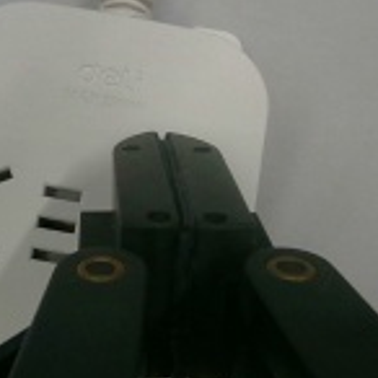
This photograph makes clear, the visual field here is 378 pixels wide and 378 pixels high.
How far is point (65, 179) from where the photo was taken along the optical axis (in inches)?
4.52

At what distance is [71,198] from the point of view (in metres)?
0.11

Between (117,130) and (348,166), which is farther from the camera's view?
(348,166)

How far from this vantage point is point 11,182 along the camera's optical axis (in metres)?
0.11

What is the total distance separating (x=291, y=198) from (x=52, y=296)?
0.313 ft

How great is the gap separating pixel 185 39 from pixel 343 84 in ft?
0.19

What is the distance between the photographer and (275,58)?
0.16 m

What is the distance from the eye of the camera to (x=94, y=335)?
0.06 metres

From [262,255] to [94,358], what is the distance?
0.102ft

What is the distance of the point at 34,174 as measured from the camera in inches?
4.49

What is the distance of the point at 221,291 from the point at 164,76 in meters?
0.06

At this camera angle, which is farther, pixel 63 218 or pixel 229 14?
pixel 229 14

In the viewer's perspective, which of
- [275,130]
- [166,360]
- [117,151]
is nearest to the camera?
[166,360]

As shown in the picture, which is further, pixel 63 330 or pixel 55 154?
pixel 55 154

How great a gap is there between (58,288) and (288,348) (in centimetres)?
2.9

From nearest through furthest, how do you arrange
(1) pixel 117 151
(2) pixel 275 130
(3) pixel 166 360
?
(3) pixel 166 360, (1) pixel 117 151, (2) pixel 275 130

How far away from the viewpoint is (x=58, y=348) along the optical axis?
61 mm

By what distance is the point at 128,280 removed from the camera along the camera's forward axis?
0.242 feet

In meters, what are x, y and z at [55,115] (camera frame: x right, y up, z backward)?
(-0.028, 0.015, -0.117)

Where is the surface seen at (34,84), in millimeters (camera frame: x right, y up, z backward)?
(-33, 22, -117)

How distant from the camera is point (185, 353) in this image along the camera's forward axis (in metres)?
0.09

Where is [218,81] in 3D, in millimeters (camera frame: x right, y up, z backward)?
(6, 23, -123)

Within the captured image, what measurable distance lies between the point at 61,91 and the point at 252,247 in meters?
0.06
